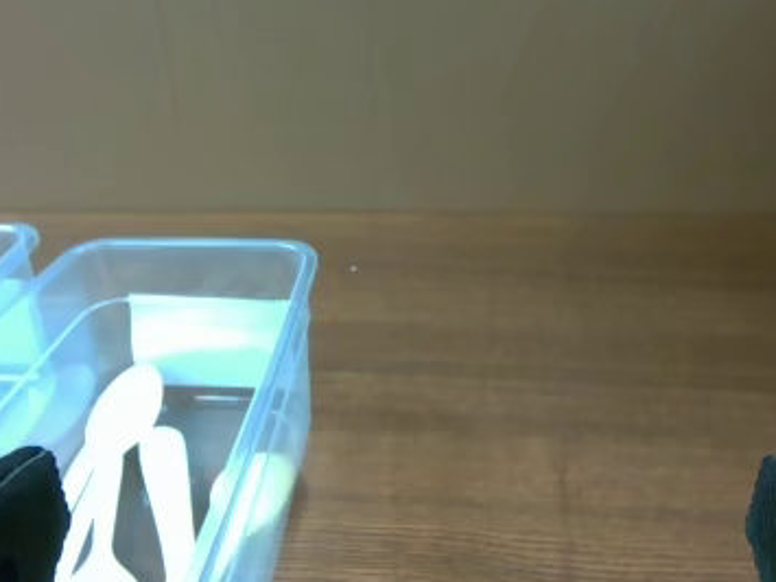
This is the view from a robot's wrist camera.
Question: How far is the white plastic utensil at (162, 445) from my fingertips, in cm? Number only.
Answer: 28.9

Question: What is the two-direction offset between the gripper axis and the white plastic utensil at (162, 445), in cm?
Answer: left 12.1, down 17.1

